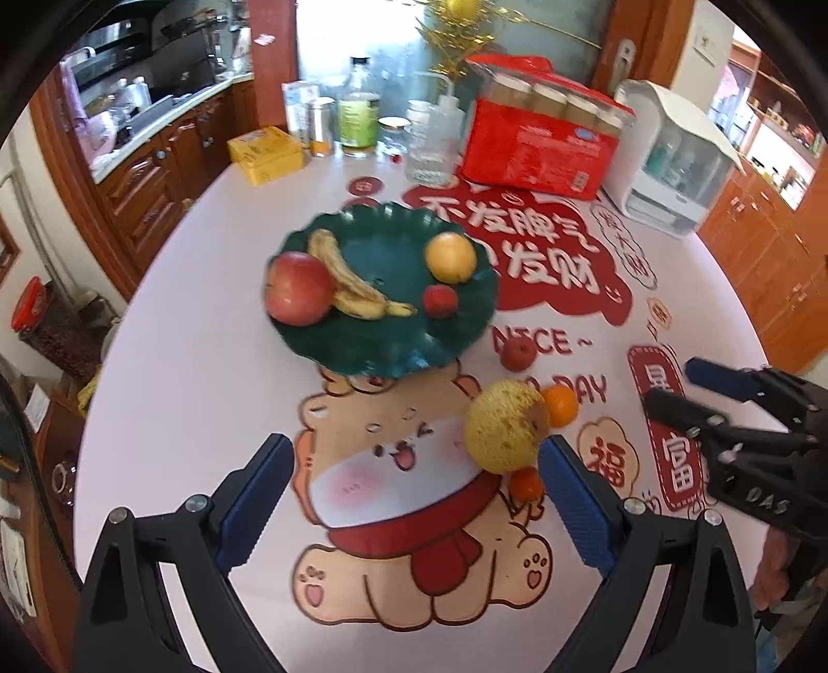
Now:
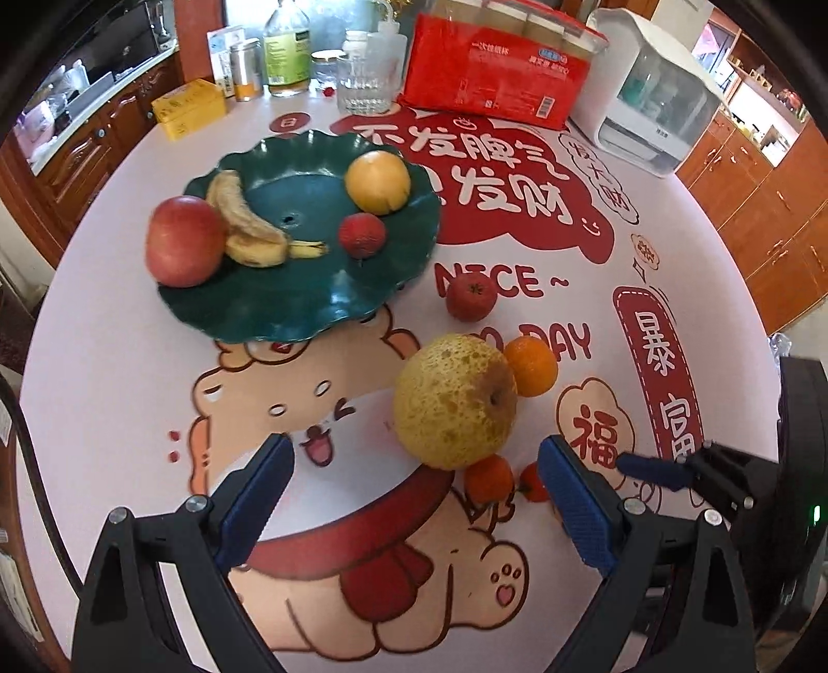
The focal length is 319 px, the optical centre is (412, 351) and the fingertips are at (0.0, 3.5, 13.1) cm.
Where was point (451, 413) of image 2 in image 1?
[508, 431]
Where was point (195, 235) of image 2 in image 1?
[315, 288]
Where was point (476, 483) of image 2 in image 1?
[516, 487]
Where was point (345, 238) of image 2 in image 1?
[428, 304]
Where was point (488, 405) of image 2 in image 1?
[532, 428]
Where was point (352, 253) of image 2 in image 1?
[432, 315]
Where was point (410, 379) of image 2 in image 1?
[479, 408]
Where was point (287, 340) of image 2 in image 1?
[382, 376]
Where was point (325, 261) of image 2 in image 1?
[412, 319]
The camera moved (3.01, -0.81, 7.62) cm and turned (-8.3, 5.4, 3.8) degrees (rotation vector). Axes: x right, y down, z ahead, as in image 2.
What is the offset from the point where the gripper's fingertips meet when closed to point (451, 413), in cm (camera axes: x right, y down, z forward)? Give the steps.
Match in image 1: (508, 431)
Lens distortion: too large to triangulate
Depth by eye ≈ 13.9 cm
Right of the camera = (x - centre x) · depth / focal length = (451 - 412) · 13.9 / 319 = 1.7 cm
Down from the camera = (y - centre y) · depth / focal length = (413 - 351) · 13.9 / 319 = 2.7 cm
From the fingertips = (right, down, depth) - fingertips = (1.7, 2.7, 13.9) - (0.0, 3.5, 13.1) = (1.7, -0.8, 0.8) cm
Between the fingers? maybe
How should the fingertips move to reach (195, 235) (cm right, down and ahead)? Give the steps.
Match in image 1: (315, 288)
Lens distortion: too large to triangulate
Depth by eye ≈ 15.8 cm
Right of the camera ≈ -13.8 cm
Down from the camera ≈ -7.4 cm
From the fingertips = (right, down, depth) - fingertips = (-13.8, -7.4, 15.8) - (0.0, 3.5, 13.1) = (-13.8, -10.9, 2.7) cm
Between the fingers? no
